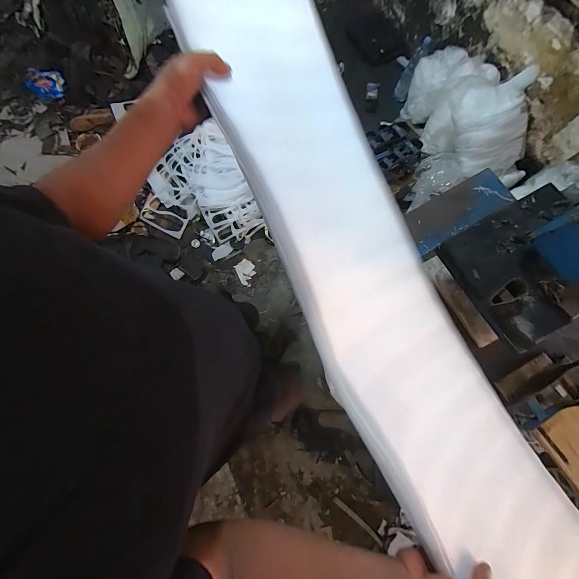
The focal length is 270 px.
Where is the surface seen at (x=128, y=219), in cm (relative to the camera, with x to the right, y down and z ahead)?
(-81.2, -35.0, 137.1)

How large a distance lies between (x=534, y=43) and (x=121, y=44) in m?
1.882

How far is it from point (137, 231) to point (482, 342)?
1.514 m

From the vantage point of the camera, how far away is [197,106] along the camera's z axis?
15.83 inches

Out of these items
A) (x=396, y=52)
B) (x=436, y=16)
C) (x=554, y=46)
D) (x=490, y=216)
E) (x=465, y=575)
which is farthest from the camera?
(x=396, y=52)

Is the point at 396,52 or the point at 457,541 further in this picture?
the point at 396,52

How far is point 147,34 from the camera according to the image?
139.4cm

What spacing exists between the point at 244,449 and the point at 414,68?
210.5 centimetres

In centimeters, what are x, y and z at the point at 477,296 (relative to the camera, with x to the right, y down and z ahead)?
(36.5, 1.4, 53.0)

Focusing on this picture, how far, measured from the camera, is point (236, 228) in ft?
4.639

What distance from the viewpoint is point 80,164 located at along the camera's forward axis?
38.0 cm

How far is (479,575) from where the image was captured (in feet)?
1.131

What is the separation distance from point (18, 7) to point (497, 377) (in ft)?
8.929

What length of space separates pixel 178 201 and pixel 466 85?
4.695ft

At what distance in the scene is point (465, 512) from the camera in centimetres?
38.4

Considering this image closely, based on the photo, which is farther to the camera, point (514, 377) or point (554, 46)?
point (554, 46)

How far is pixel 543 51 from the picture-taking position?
112.9cm

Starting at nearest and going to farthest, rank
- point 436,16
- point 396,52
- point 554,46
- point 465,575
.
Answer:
point 465,575
point 554,46
point 436,16
point 396,52

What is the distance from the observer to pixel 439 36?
145.7cm

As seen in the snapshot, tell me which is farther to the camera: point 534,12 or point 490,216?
point 534,12

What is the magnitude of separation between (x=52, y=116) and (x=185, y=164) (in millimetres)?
754

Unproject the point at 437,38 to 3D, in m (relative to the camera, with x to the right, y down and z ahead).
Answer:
(0.794, -1.348, 1.464)

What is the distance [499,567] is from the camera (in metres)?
0.366
